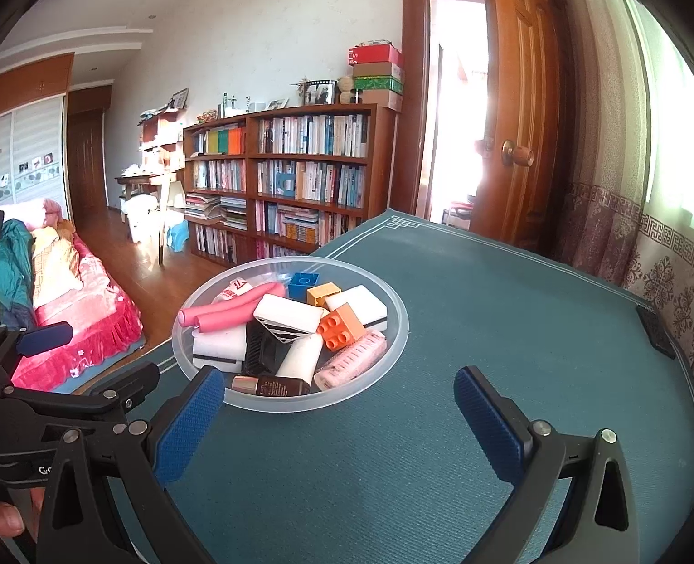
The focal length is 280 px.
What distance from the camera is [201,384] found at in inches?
3.12

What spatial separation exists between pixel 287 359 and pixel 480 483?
17.0cm

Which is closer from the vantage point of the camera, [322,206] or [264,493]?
[264,493]

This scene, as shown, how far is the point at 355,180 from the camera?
1056 mm

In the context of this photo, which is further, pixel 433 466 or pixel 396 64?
pixel 396 64

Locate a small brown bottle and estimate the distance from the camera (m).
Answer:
(274, 386), 0.181 m

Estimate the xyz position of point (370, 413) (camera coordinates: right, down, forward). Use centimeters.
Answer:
(1.8, 9.6, 18.6)

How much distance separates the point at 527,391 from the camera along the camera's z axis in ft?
0.653

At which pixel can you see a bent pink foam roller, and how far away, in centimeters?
[226, 313], 21.7 centimeters

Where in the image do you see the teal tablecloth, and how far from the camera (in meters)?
(478,329), 0.279 meters

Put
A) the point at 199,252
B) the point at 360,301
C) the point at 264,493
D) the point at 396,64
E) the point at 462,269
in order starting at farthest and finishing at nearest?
the point at 199,252 → the point at 396,64 → the point at 462,269 → the point at 360,301 → the point at 264,493

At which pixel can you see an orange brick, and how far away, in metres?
(342, 327), 0.233 metres

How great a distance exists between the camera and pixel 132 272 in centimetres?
159.1

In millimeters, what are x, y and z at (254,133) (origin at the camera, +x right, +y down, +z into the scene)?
(-436, -717, 1137)

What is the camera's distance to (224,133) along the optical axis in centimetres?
124.8

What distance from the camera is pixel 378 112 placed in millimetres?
842

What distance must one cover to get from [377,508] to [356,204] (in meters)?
1.076

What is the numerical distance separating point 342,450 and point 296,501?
0.154ft

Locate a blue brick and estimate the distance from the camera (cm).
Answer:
[303, 284], 30.0 cm

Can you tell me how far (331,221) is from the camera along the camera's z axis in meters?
1.208

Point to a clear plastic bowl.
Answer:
(398, 343)

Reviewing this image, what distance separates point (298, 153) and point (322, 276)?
0.968 m

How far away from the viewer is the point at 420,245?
1.584 ft
